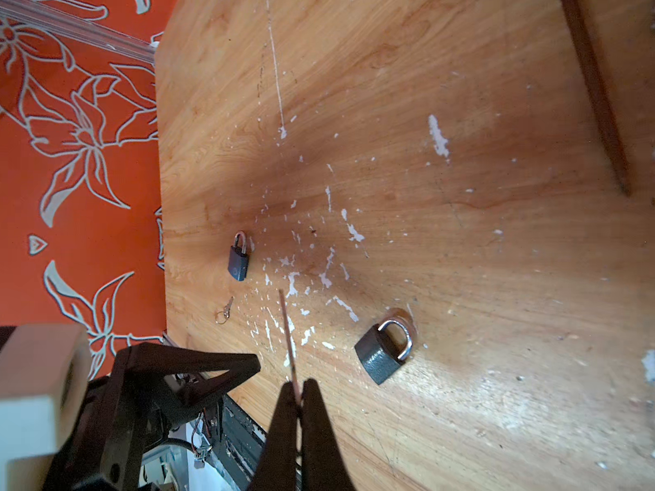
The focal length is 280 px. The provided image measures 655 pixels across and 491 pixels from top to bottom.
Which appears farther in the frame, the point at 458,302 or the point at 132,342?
the point at 132,342

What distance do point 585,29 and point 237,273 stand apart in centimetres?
35.9

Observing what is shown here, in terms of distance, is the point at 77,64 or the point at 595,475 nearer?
the point at 595,475

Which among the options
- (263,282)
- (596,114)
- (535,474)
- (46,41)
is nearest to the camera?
(596,114)

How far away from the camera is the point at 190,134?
0.51 meters

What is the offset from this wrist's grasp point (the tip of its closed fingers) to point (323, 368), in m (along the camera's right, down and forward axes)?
(0.005, 0.065, 0.179)

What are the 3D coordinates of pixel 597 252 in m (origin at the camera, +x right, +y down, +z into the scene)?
(0.122, 0.003, 0.139)

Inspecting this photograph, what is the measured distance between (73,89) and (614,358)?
969 mm

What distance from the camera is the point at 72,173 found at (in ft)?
1.98

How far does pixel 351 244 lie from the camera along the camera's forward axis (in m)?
0.24

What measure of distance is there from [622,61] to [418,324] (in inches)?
6.19

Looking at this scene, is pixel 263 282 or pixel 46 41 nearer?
pixel 263 282

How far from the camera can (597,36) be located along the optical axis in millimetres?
132

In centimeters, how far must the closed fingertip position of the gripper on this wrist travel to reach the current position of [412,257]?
13.3

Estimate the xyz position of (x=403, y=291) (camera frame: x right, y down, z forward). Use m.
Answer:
(0.054, 0.031, 0.208)

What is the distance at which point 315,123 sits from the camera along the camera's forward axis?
10.33 inches

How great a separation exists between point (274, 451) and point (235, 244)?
338 millimetres

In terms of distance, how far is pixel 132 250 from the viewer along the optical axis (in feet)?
2.28

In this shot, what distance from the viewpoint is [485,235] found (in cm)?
16.9

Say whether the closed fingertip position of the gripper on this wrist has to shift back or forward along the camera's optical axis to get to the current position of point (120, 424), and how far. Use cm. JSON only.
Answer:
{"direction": "forward", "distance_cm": 4.5}

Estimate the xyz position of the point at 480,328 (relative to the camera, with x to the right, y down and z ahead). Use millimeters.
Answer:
(89, 46, 174)

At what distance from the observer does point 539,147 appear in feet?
0.49

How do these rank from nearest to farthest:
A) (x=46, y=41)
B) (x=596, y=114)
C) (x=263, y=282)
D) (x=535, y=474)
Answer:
(x=596, y=114) < (x=535, y=474) < (x=263, y=282) < (x=46, y=41)

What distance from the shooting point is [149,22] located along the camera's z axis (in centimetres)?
61.7

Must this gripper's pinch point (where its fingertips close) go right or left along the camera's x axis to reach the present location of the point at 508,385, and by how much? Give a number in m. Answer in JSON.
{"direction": "right", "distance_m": 0.110}

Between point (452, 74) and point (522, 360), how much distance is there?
0.16 metres

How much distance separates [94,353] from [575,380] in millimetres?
882
